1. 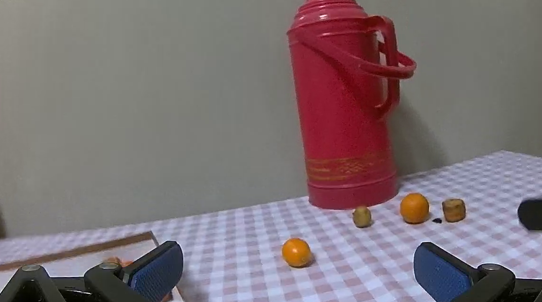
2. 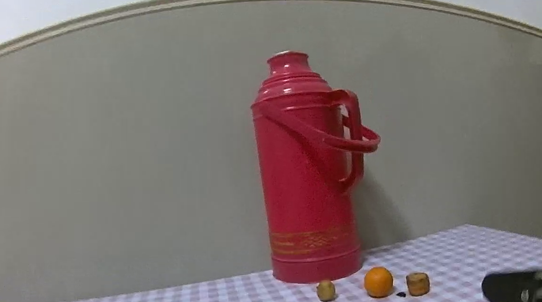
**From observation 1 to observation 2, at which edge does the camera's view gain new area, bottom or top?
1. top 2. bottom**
1

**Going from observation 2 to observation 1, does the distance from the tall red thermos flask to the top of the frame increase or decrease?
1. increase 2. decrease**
2

